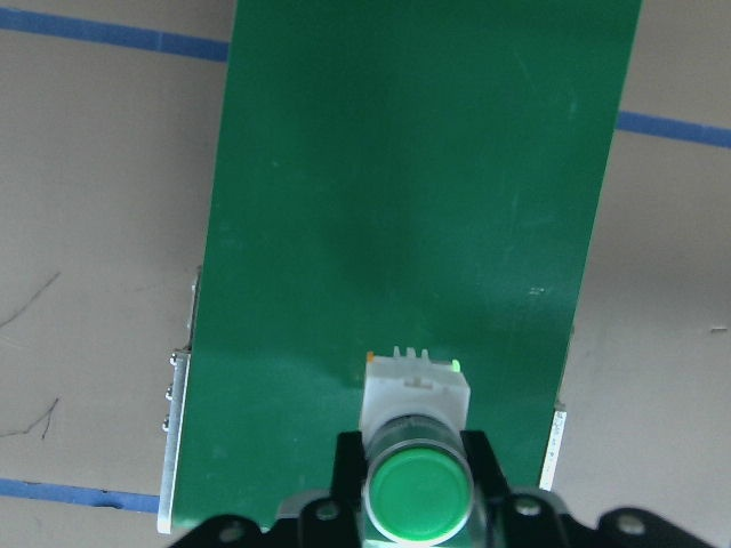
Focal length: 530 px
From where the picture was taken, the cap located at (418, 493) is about 13cm away.
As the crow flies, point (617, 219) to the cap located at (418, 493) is 21cm.
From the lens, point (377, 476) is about 13cm away.
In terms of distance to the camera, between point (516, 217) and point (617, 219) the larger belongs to point (617, 219).
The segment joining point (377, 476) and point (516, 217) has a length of 12cm.
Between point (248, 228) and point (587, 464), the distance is 23cm.
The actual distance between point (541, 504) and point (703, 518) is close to 27cm.
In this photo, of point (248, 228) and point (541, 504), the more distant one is point (248, 228).
